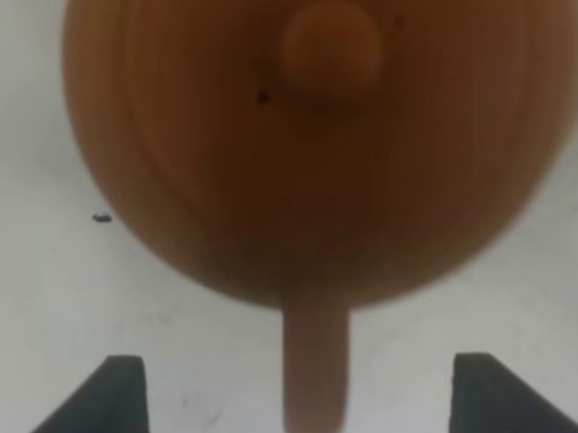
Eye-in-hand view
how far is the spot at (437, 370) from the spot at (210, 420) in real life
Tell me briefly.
roughly 0.062 m
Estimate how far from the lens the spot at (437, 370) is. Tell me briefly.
Its depth is about 0.188 m.
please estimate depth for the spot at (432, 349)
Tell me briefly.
The depth is 0.186 m.
